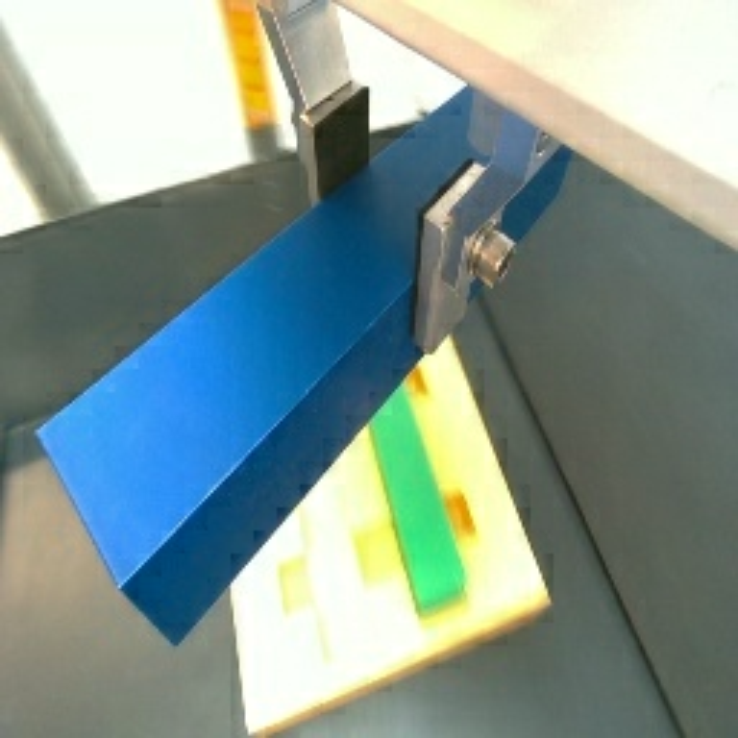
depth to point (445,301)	118 mm.
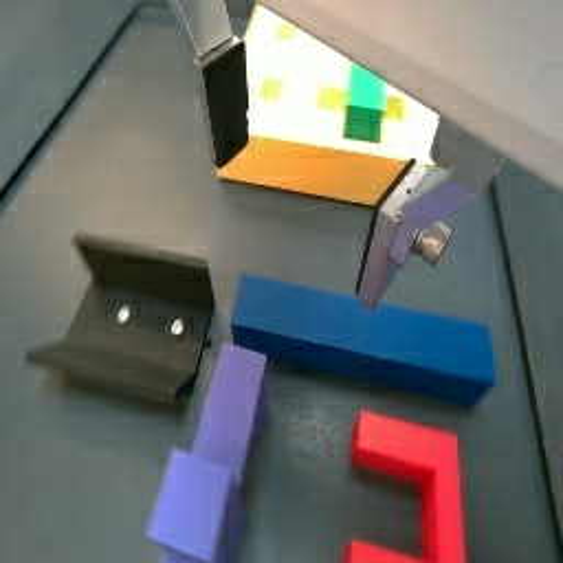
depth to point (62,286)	328 mm.
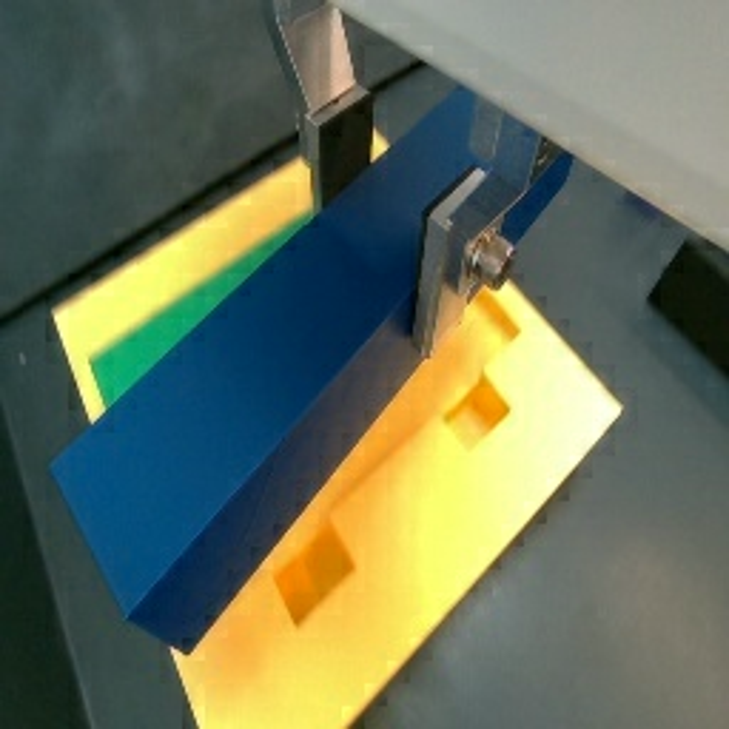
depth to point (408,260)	132 mm.
